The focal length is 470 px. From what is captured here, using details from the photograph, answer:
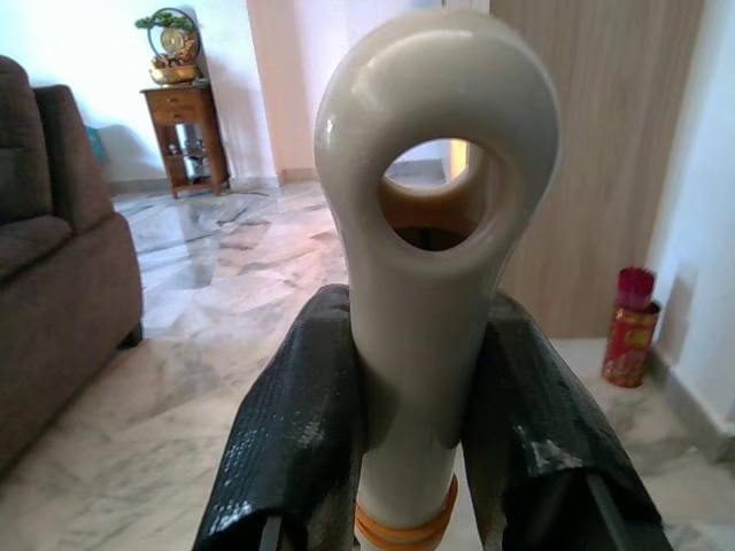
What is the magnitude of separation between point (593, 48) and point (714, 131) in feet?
0.980

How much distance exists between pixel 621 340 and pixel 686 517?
0.382 meters

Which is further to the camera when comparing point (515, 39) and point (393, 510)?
point (393, 510)

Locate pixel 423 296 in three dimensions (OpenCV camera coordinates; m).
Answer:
(0.007, 0.003, 0.061)

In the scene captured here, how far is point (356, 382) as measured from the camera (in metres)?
0.068

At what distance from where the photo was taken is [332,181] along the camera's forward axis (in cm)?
6.0

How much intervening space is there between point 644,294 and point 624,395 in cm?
26.3

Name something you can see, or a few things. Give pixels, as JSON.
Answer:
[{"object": "brown sofa", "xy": [59, 311]}]

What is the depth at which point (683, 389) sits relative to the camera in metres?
1.049

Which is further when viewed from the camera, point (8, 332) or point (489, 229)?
point (8, 332)

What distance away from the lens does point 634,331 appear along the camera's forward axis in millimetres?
1093

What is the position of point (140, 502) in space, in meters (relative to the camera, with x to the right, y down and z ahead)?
(-0.480, 0.472, 0.965)

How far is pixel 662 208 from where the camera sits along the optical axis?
113.8 cm

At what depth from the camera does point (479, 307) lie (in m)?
0.064

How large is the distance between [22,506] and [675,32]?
5.538ft

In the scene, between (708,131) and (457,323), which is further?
(708,131)

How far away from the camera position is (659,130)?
1065 mm

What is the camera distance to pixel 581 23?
0.983 metres
